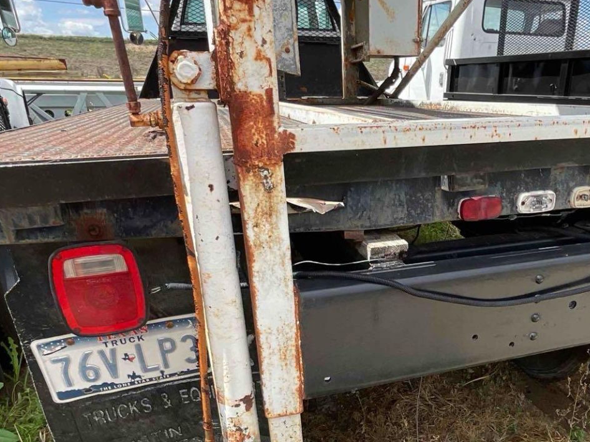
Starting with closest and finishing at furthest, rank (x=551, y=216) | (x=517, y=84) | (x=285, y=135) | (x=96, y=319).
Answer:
(x=285, y=135) < (x=96, y=319) < (x=551, y=216) < (x=517, y=84)

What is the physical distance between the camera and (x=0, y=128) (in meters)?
5.39

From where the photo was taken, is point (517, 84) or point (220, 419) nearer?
point (220, 419)

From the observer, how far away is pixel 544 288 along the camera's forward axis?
1.46m

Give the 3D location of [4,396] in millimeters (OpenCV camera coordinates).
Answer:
(-1379, 867, 2702)

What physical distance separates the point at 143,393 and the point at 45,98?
844cm

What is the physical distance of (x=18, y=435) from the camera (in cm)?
232

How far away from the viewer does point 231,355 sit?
127 cm

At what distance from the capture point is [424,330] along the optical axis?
4.57 ft

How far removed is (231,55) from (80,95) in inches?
330

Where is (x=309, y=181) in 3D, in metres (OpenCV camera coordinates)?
(0.04, -0.09, 1.33)

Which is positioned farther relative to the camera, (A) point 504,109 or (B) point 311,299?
(A) point 504,109

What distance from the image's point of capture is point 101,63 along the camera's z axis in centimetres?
2975

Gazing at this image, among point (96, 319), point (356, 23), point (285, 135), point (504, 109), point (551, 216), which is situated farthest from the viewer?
point (356, 23)

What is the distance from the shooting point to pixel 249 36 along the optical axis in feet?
3.77

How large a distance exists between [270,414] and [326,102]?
6.10ft

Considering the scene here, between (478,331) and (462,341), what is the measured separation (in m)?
0.06

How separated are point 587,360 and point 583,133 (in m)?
1.03

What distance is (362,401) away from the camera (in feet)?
7.96

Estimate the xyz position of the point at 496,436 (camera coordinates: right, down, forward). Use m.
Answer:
(0.88, 0.94, 2.11)

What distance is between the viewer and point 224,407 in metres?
1.30

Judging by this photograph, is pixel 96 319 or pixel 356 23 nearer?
pixel 96 319

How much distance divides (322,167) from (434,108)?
1477mm
